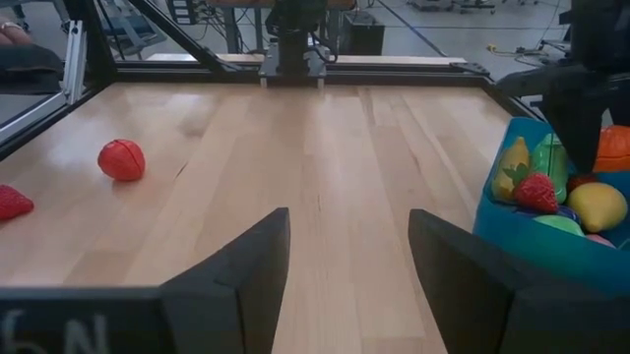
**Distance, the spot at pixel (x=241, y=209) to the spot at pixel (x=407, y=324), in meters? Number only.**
0.190

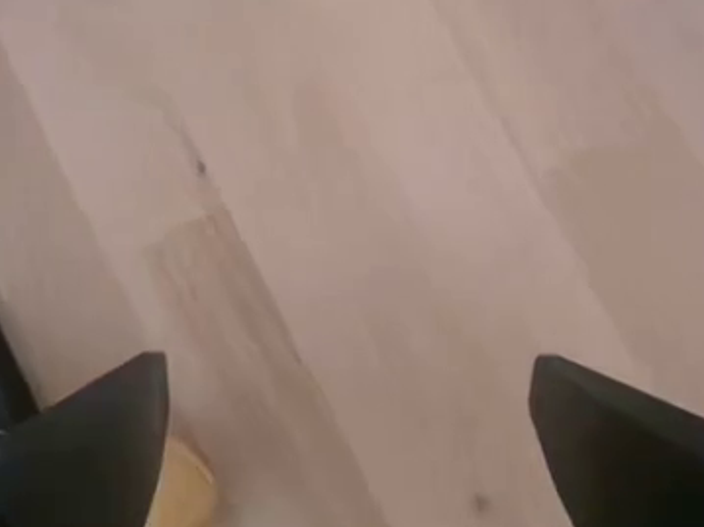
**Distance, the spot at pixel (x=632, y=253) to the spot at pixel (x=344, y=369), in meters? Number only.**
0.101

